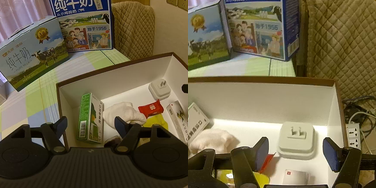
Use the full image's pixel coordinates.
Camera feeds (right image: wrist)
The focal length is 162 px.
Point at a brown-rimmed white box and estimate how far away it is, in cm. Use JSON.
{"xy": [253, 93], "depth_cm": 26.9}
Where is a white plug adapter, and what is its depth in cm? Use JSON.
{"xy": [297, 139], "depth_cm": 26.9}
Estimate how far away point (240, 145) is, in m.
0.294
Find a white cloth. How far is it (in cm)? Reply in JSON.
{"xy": [214, 139], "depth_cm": 24.7}
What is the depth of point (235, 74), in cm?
45.1
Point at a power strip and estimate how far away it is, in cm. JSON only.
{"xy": [354, 134], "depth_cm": 57.8}
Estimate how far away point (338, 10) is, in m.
0.484
